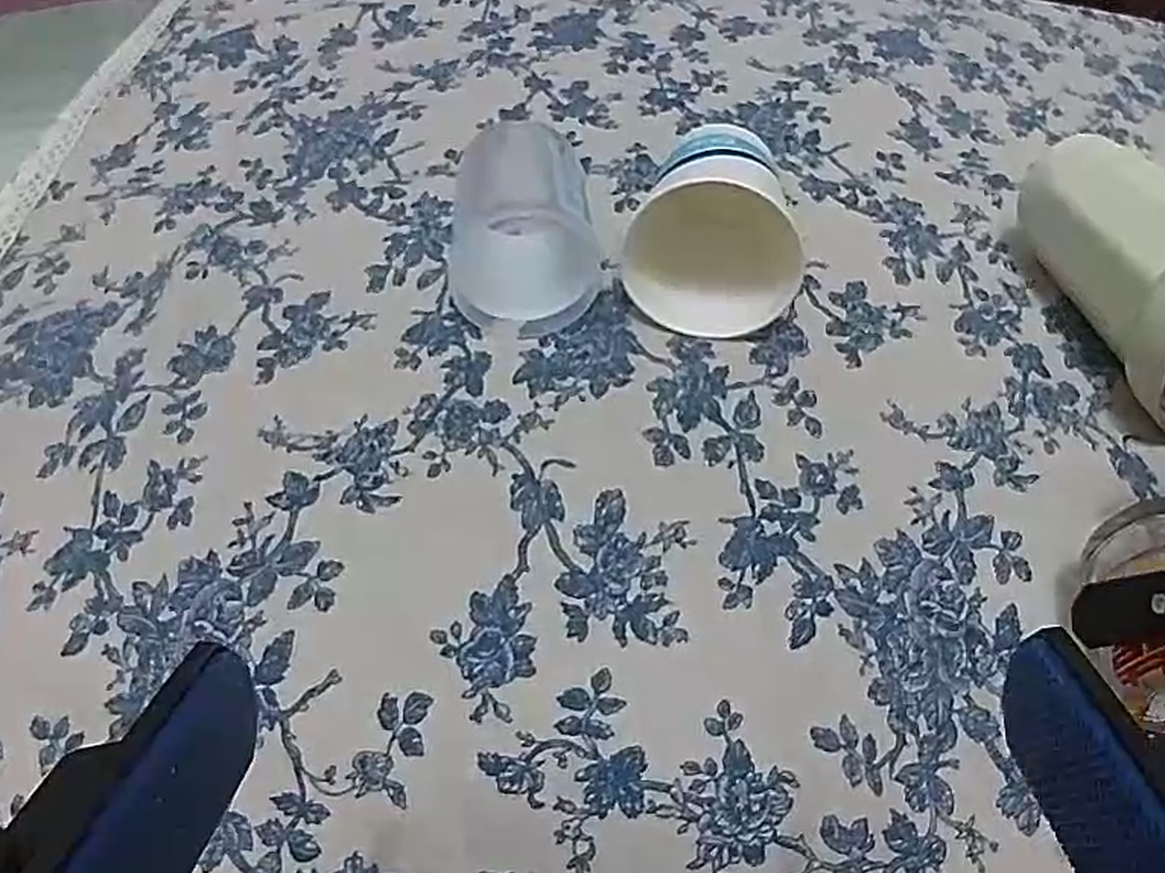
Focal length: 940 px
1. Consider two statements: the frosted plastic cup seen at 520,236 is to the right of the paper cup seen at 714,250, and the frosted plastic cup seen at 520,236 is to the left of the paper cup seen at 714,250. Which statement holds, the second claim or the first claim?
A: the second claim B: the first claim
A
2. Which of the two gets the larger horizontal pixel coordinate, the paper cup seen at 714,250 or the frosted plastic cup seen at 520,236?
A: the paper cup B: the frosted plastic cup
A
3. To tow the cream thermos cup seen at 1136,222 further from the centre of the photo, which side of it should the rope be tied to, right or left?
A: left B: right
B
